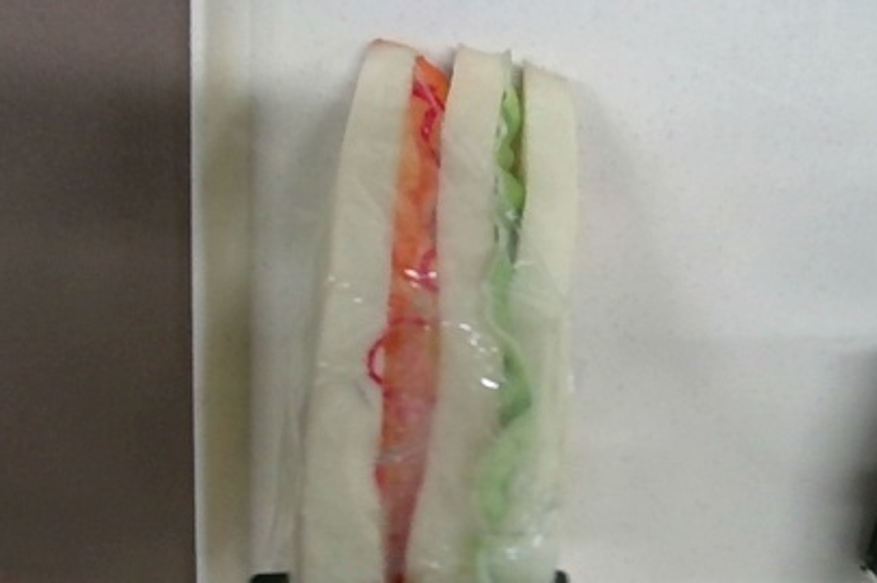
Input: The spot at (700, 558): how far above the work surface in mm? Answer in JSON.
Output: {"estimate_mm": 0}
